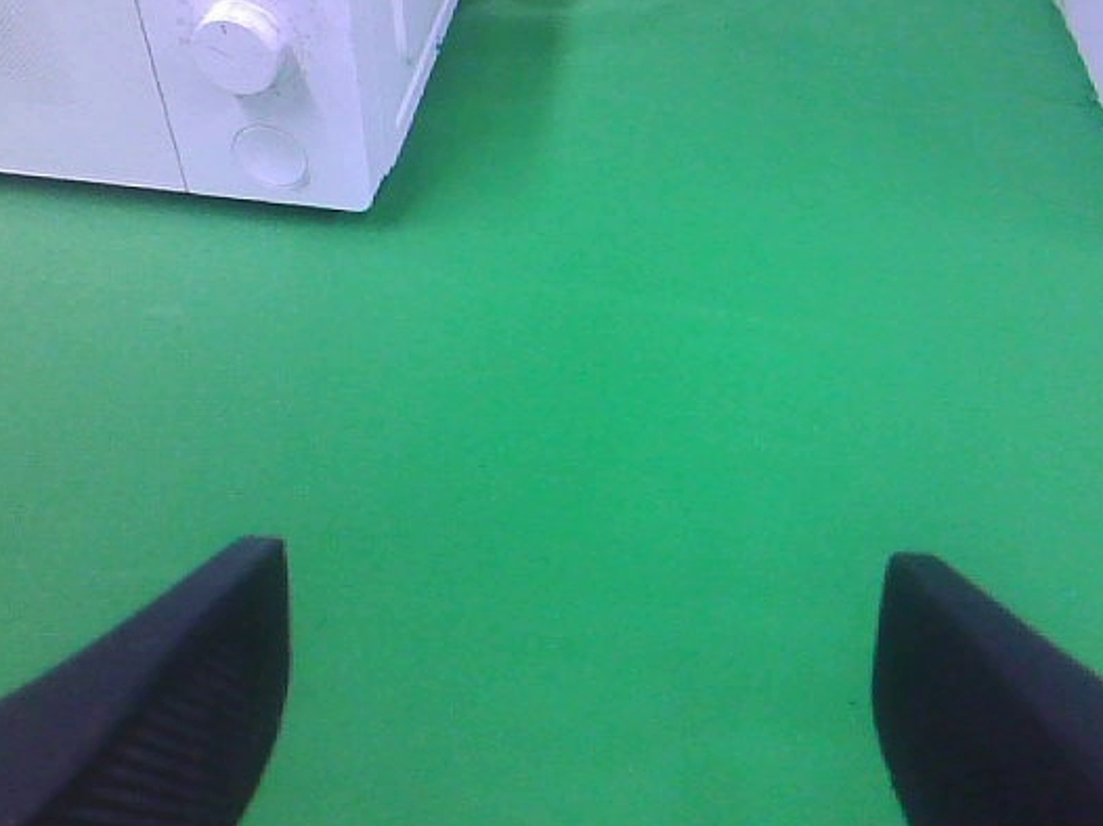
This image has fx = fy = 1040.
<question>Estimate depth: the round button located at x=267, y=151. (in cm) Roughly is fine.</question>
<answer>About 51 cm</answer>
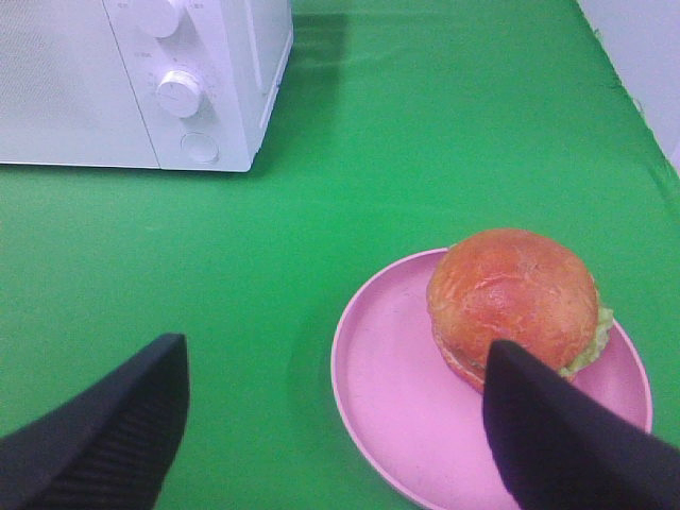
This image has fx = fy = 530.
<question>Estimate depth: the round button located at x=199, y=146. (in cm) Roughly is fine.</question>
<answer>About 51 cm</answer>
